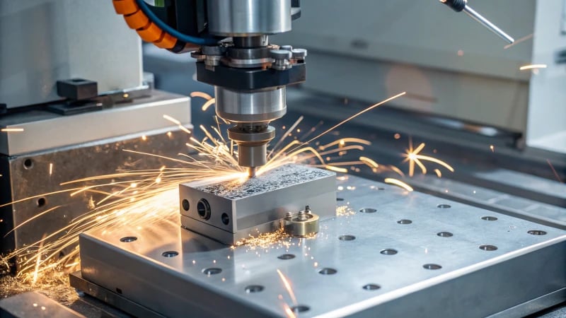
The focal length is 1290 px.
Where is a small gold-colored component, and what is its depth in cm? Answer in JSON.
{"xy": [301, 223], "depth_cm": 130.3}
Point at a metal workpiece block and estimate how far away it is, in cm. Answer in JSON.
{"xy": [255, 202], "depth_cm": 129.9}
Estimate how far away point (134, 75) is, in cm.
153.4
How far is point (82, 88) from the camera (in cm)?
145.0
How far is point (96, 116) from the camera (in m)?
1.469
